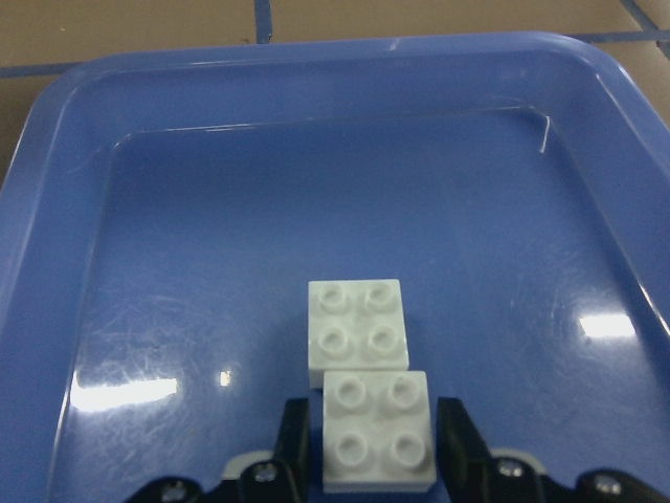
**Need the farther of the spot at (398, 137) and the spot at (343, 370) from the camera. Answer in a sentence.**
Seen from the camera, of the spot at (398, 137) and the spot at (343, 370) the further one is the spot at (398, 137).

**Please compute the straight-line distance between the spot at (481, 213) and the spot at (281, 228). Answer in a sentence.**
In the real scene, the spot at (481, 213) and the spot at (281, 228) are separated by 8.8cm, point to point.

**What's the spatial distance between the spot at (139, 227) and the spot at (534, 364)? Answer in a sentence.**
The distance from the spot at (139, 227) to the spot at (534, 364) is 16.6cm.

**Now find how far the spot at (343, 370) is from the spot at (398, 137). Answer in a sentence.**
The distance of the spot at (398, 137) from the spot at (343, 370) is about 13.1cm.

**how far away is the spot at (538, 219) from the camera in this shot
Answer in a sentence.**
The z-distance from the camera to the spot at (538, 219) is 21.3cm.

**Which one is closer to the lens, the spot at (534, 364) or the spot at (281, 228), in this image? Answer in a sentence.**
Of the spot at (534, 364) and the spot at (281, 228), nearest the camera position is the spot at (534, 364).

**Has the spot at (481, 213) got more than 30cm of space between it and the camera?**
no

**Tell me the distance from the viewpoint to the spot at (139, 227). Tell me briefly.**
The spot at (139, 227) lies at roughly 20.7cm from the camera.

